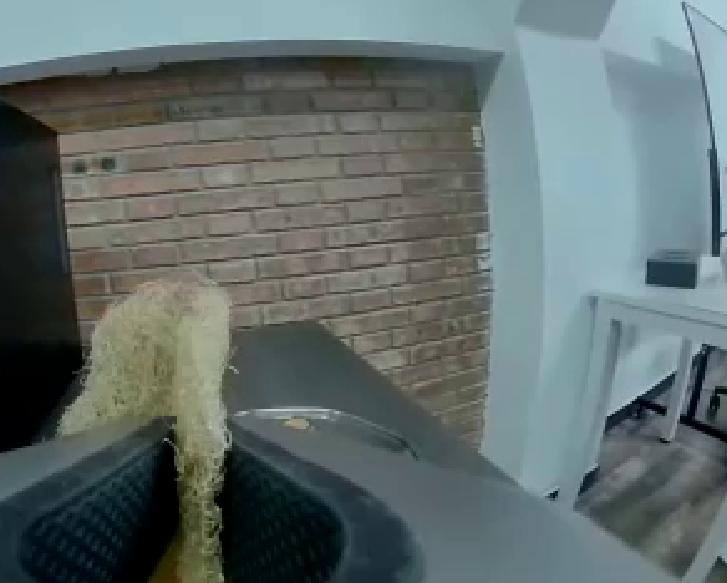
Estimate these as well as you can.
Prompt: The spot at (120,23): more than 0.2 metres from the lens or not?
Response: Yes.

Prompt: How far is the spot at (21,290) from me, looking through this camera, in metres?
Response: 0.347 metres.

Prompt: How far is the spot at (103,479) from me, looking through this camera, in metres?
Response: 0.061 metres.

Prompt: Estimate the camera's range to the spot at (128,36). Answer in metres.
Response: 0.547 metres.

